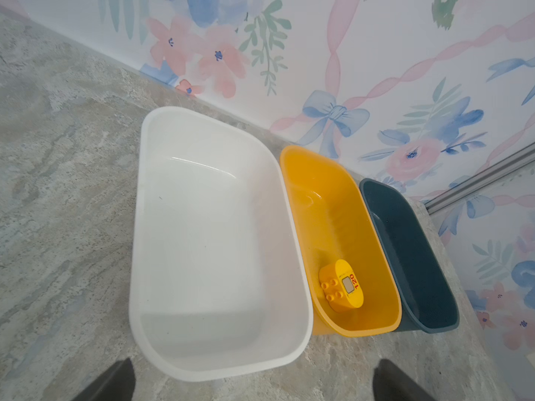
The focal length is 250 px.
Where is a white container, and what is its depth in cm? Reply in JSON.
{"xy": [222, 313], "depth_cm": 26.1}
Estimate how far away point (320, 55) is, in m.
0.39
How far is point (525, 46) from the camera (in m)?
0.41
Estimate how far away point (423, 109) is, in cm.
49.7
